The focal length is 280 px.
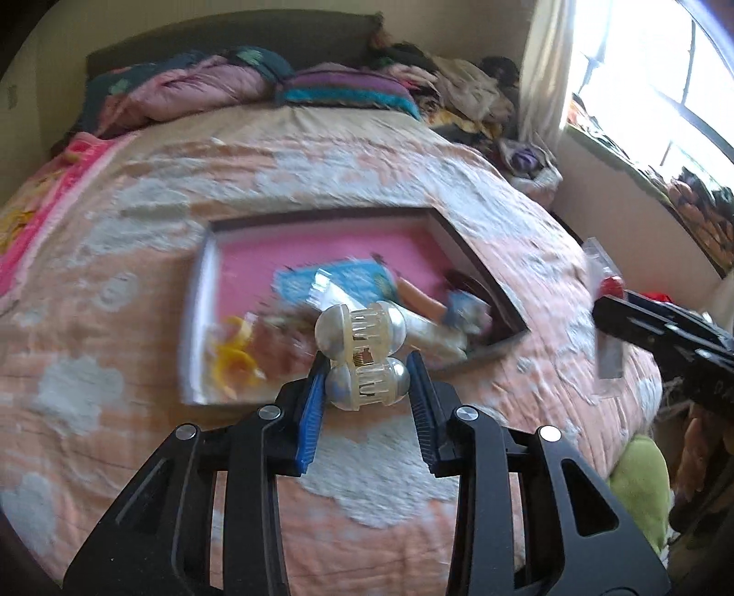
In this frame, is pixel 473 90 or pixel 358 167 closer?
pixel 358 167

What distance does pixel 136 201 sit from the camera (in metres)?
0.365

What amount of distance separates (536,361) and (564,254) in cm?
27.6

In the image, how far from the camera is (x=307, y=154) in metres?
0.553

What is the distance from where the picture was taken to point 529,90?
1.233 m

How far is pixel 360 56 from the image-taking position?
4.696ft

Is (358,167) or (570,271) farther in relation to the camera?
(358,167)

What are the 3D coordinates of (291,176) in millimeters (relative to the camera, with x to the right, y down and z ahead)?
(-134, -208, 469)

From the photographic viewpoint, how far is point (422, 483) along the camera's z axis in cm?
17.9

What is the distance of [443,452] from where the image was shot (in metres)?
0.066

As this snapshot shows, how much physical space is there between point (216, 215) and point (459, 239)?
33.7 centimetres

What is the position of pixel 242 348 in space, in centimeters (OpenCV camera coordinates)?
(-10.1, 4.6, 21.2)

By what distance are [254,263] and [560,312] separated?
402mm

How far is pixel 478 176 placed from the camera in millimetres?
621

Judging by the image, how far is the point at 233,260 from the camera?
0.303 metres

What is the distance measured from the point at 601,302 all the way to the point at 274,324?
22.6 centimetres

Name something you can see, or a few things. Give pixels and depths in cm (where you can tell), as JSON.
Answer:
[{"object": "window", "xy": [665, 69]}, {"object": "blue card", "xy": [335, 280]}, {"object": "pink-lined jewelry box", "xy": [321, 239], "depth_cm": 34.7}]

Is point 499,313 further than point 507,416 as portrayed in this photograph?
Yes
